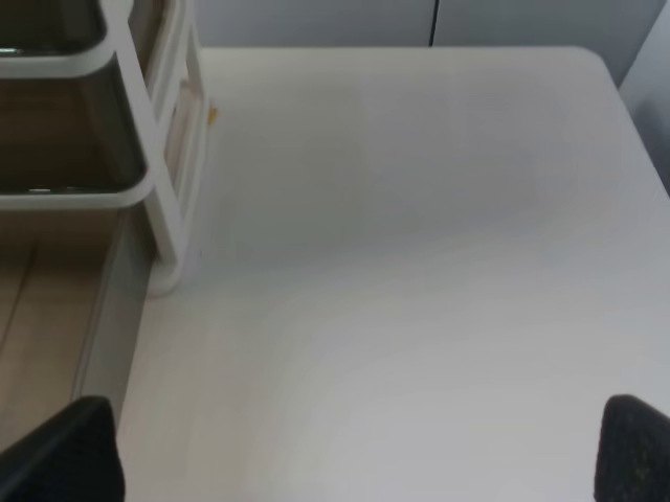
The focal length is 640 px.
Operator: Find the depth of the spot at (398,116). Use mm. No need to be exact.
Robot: 571 mm
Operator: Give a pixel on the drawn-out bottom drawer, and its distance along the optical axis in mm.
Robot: (51,336), 413 mm
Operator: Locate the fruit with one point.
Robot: not visible
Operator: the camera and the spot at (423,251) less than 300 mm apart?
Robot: no
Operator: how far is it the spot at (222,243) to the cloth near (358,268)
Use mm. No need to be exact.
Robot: cloth not visible
